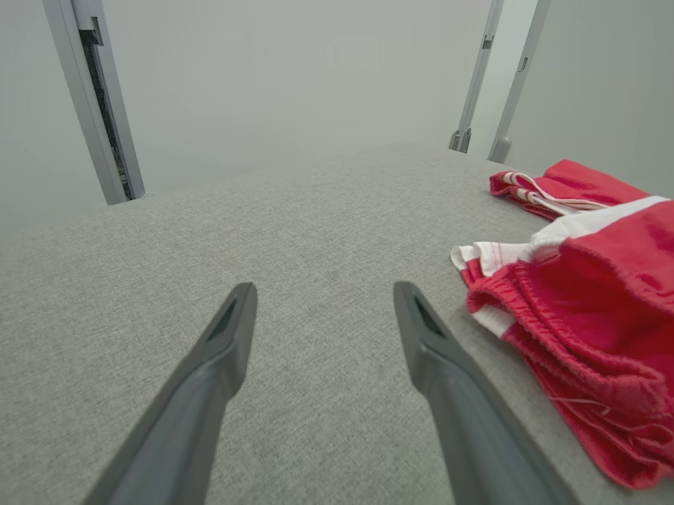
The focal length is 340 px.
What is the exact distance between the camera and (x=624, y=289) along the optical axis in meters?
0.15

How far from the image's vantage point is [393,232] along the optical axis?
277 millimetres

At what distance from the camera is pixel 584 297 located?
0.564 ft

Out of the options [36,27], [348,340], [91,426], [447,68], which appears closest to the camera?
[91,426]

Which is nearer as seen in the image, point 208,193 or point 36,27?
point 208,193

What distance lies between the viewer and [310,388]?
152 millimetres

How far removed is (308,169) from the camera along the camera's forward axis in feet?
1.34

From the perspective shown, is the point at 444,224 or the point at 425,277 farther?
the point at 444,224

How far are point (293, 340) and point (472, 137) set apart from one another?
43.30 inches

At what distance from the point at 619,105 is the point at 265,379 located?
37.77 inches

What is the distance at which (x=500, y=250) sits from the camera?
0.23 meters

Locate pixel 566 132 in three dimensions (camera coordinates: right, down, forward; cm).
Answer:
(56.5, -29.5, 85.3)

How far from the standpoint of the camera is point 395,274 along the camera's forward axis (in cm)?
22.9

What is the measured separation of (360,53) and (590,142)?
57.9 cm

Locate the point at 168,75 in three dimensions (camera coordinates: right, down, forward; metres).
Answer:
(-0.267, -0.281, 0.548)

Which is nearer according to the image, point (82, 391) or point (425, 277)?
point (82, 391)

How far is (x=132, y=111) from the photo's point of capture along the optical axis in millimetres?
541

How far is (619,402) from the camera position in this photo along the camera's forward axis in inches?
5.33

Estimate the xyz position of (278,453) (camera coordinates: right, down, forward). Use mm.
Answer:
(-23, 77, 128)

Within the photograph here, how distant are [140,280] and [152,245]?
0.04m

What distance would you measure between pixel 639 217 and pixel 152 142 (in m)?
0.64

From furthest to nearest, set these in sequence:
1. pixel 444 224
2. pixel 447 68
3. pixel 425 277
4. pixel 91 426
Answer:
pixel 447 68 → pixel 444 224 → pixel 425 277 → pixel 91 426

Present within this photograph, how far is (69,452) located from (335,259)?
168 mm
